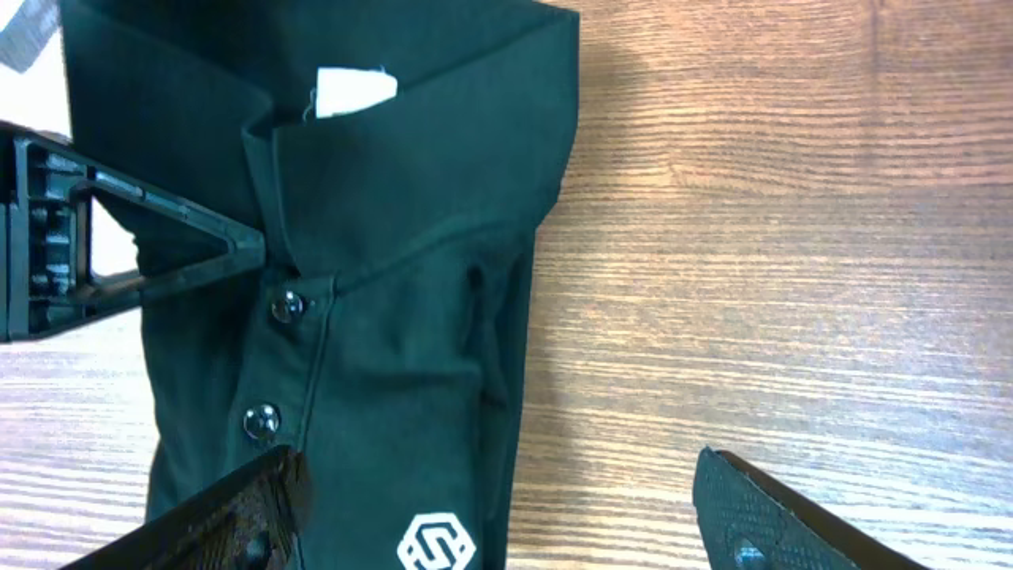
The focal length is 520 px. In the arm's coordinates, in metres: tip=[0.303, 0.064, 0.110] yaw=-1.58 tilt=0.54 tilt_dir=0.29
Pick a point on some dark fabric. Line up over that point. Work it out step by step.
Dark fabric: at (396, 195)
Spot straight below the gripper: (552, 391)
Gap right in the image ~ -0.061 m
Gap up in the image ~ 0.078 m
Image right, in the arm's axes = (cos(yaw), sin(yaw)) = (cos(-1.58), sin(-1.58)) = (-0.009, -1.000)
Image up, in the arm's axes = (-sin(yaw), cos(yaw)) = (1.000, -0.009)
Move = gap right * image right + gap up * image up = -0.061 * (-0.009, -1.000) + 0.078 * (1.000, -0.009) = (0.079, 0.060) m
Goal = tip + move = (0.303, 0.064) + (0.079, 0.060) = (0.382, 0.124) m
Distance to move = sqrt(0.079**2 + 0.060**2) = 0.099 m
Lined up before the move (within 0.02 m)? 0.099 >= 0.02, so no
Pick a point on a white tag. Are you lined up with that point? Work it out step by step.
White tag: at (353, 89)
Spot straight below the gripper: (552, 391)
Gap right in the image ~ -0.085 m
Gap up in the image ~ 0.129 m
Image right, in the arm's axes = (cos(yaw), sin(yaw)) = (cos(-1.58), sin(-1.58)) = (-0.009, -1.000)
Image up, in the arm's axes = (-sin(yaw), cos(yaw)) = (1.000, -0.009)
Move = gap right * image right + gap up * image up = -0.085 * (-0.009, -1.000) + 0.129 * (1.000, -0.009) = (0.130, 0.084) m
Goal = tip + move = (0.303, 0.064) + (0.130, 0.084) = (0.433, 0.148) m
Distance to move = sqrt(0.130**2 + 0.084**2) = 0.155 m
Lined up (within 0.02 m)? 0.155 >= 0.02, so no
